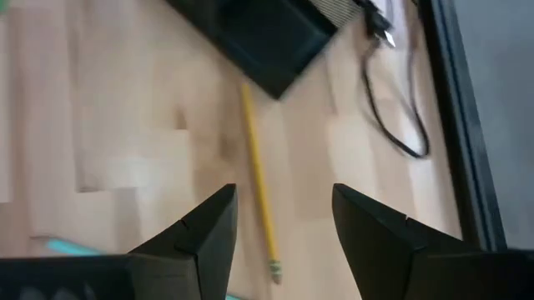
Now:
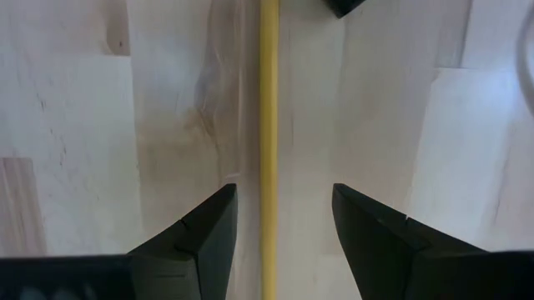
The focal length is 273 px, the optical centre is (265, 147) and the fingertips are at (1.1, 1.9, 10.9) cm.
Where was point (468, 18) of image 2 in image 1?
[333, 95]
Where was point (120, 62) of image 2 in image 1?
[182, 133]
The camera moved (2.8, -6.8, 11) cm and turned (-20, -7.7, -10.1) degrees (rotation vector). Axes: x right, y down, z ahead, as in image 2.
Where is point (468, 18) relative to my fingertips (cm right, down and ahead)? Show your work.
Match in image 1: (333, 95)
Lens distortion: small
With the camera's turn undone = (333, 95) rotated by (20, 7.7, 10.1) degrees = (406, -1)
Parallax in x = 406 - 468 = -62 px
Pixels from centre = 406 - 265 = 141 px
Depth = (focal length * move right - pixels from centre * move ahead) / parallax = (273 * 2.8 - 141 * 11) / (-62) = (764.4 - 1551) / (-62) = -786.6 / (-62) = 12.7 cm
Right of the camera ~ 9.6 cm
Down from the camera ~ -6.1 cm
From the fingertips = (right, down, depth) - fingertips = (9.6, -6.1, 12.7) - (1.1, 1.9, 10.9) = (8.5, -8.0, 1.8) cm
Between the fingers? no
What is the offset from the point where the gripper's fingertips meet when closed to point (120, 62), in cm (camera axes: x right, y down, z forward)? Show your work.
Match in image 1: (182, 133)
Lens distortion: small
With the camera's turn undone = (182, 133) rotated by (20, 7.7, 10.1) degrees = (228, 21)
Parallax in x = 228 - 120 = 108 px
Pixels from centre = 228 - 265 = -37 px
Depth = (focal length * move right - pixels from centre * move ahead) / parallax = (273 * 2.8 - (-37) * 11) / 108 = (764.4 - (-407)) / 108 = 1171.4 / 108 = 10.8 cm
Right of the camera = (x - centre x) * depth / focal length = (120 - 265) * 10.8 / 273 = -5.7 cm
Down from the camera = (y - centre y) * depth / focal length = (62 - 147) * 10.8 / 273 = -3.4 cm
From the fingertips = (right, down, depth) - fingertips = (-5.7, -3.4, 10.8) - (1.1, 1.9, 10.9) = (-6.8, -5.3, -0.1) cm
Between the fingers? no
